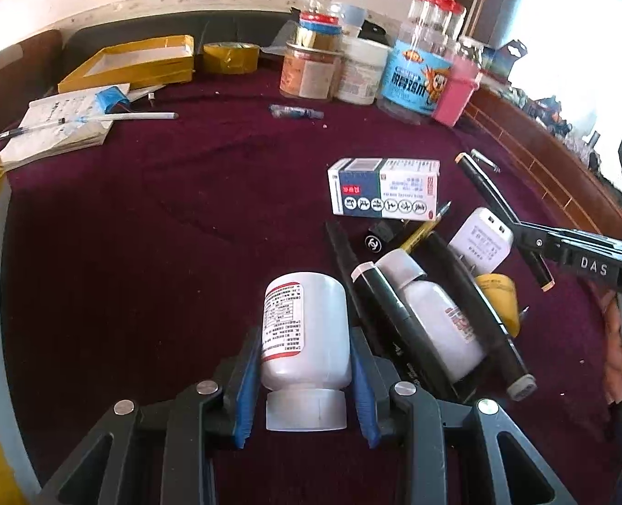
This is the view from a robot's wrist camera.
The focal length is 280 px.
Tell me which of point (x=459, y=196) and point (x=313, y=456) is more distant from the lens.
Answer: Point (x=459, y=196).
How far is point (x=516, y=203) from where the picture was taken?
Answer: 33cm.
What is the depth value of point (x=305, y=155)?
Answer: 26cm.
Between point (x=96, y=186) and point (x=313, y=456), what's the distance?
Answer: 24cm.
Report the depth value at point (x=96, y=186).
Answer: 18cm.
I need to know which is nearer the camera, point (x=362, y=490) or point (x=533, y=253).
Answer: Point (x=362, y=490).
